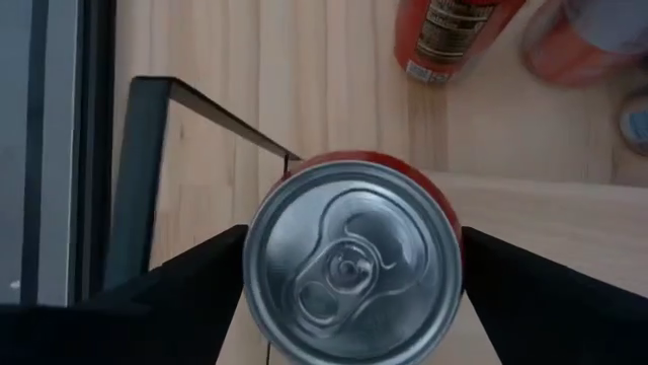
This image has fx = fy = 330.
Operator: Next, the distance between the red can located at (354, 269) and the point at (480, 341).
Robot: 0.151 m
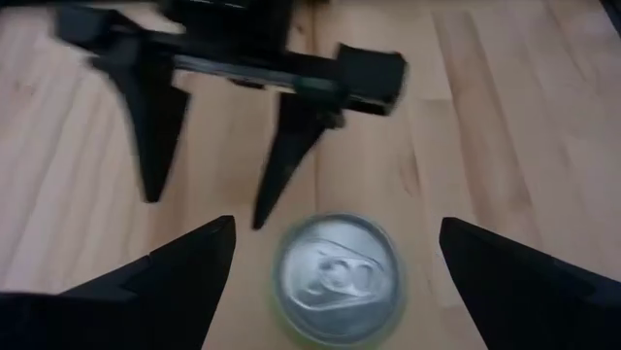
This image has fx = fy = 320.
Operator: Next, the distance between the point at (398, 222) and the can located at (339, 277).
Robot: 0.070 m
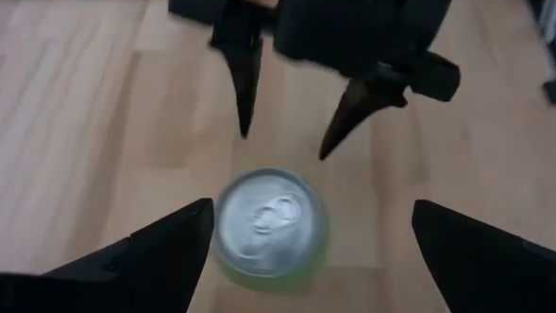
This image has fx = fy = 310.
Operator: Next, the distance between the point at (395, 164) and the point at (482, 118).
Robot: 0.103 m
